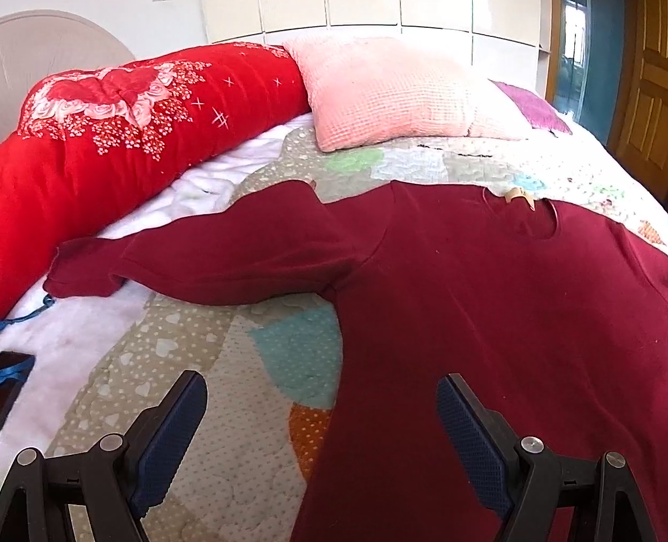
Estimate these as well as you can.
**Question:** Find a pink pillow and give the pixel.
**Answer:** (390, 89)

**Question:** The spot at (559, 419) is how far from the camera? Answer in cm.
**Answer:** 15.3 centimetres

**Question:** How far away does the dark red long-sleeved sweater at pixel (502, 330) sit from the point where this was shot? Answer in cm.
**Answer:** 21.2 centimetres

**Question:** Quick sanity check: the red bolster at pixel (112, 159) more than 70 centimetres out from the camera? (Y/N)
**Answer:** N

